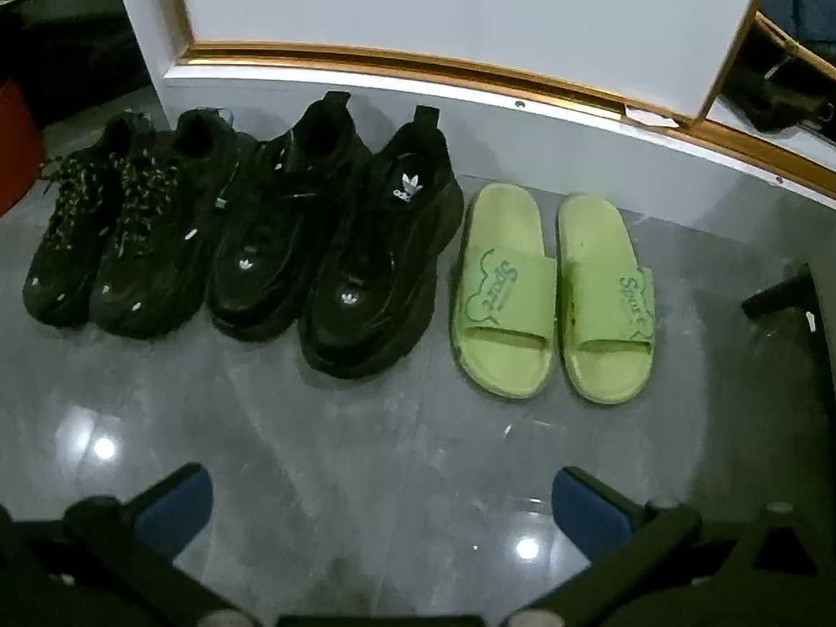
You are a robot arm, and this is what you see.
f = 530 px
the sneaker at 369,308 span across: 9.1 centimeters.
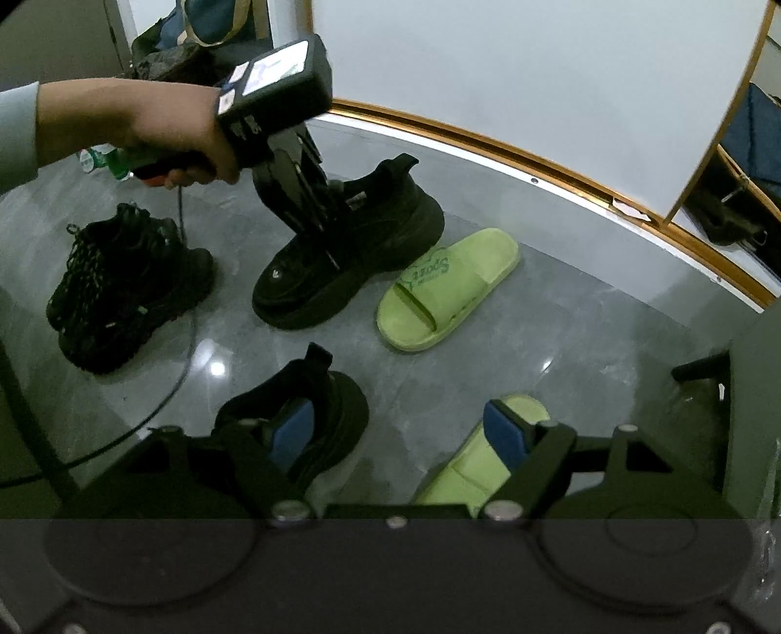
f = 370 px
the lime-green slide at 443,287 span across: 9.1 centimeters.
